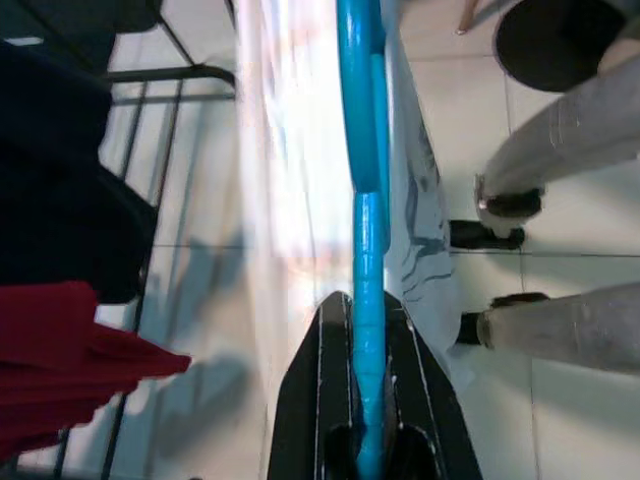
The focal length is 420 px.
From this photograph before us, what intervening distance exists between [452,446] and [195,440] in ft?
3.065

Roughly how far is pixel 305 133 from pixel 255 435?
0.831 metres

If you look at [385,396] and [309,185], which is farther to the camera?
[309,185]

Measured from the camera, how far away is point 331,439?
63 millimetres

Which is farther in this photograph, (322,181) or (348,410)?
(322,181)

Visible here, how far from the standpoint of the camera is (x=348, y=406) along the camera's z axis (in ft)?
0.218

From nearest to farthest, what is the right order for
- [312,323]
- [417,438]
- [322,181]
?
[417,438], [312,323], [322,181]

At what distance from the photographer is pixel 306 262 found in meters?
0.144

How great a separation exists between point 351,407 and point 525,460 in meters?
0.892

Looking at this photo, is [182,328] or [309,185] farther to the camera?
[182,328]

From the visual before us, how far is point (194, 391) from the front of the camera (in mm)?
891

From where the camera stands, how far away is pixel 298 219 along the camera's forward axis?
0.148 metres

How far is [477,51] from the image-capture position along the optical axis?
3.481ft

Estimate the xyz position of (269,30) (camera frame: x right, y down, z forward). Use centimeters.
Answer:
(-2.0, -8.2, 16.2)

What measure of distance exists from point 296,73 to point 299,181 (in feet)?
0.137

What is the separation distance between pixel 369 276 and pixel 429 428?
0.027 meters

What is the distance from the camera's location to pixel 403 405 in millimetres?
67

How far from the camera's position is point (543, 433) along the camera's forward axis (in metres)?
0.781

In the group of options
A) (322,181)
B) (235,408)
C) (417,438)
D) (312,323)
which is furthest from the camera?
(235,408)

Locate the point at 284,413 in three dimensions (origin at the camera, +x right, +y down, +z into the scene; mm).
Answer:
(-6, 28, 66)

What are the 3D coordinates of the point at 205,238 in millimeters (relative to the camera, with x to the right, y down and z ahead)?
(-270, -4, 978)

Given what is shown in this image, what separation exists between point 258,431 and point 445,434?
876mm

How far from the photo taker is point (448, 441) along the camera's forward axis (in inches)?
2.46
